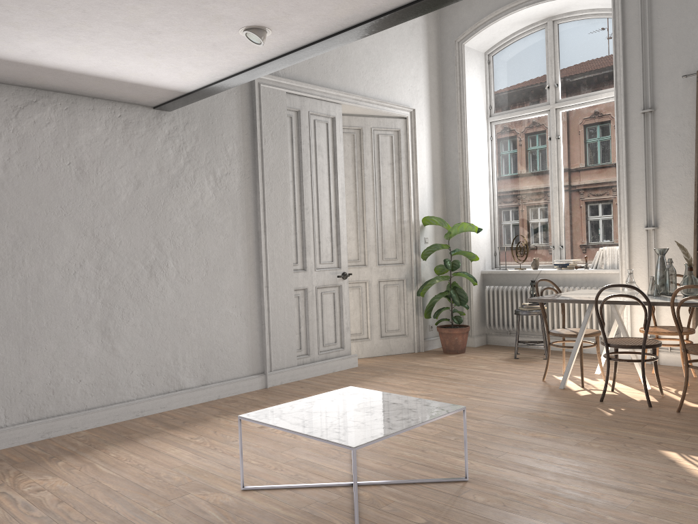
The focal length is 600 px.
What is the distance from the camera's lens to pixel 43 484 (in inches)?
133

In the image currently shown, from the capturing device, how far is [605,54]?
22.2 feet

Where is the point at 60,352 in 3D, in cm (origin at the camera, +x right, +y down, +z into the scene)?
(-208, 61, 435)

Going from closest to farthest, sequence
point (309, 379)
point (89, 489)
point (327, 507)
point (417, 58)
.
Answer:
1. point (327, 507)
2. point (89, 489)
3. point (309, 379)
4. point (417, 58)

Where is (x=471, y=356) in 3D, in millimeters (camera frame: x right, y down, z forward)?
(1391, 1014, 6874)

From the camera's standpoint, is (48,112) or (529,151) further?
(529,151)

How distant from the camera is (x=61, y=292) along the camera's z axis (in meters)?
4.37

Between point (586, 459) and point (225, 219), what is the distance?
347cm

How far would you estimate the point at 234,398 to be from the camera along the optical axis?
525cm

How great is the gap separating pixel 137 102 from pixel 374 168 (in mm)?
3068

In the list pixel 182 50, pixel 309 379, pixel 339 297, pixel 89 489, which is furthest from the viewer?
pixel 339 297

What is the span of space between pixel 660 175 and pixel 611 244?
109 cm

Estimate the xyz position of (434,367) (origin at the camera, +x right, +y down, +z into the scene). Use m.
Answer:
(0.89, 1.05, 6.31)

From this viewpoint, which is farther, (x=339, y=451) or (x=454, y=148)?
(x=454, y=148)

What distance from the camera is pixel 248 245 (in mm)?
5545

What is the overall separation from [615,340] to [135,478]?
3.67 m

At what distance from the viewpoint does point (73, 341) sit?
442cm

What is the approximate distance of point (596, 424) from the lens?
411cm

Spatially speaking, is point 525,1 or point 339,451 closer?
point 339,451

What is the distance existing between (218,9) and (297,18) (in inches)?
16.2

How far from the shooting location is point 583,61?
22.8 feet

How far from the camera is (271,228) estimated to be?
5.74 metres

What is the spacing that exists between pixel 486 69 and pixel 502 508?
624 centimetres
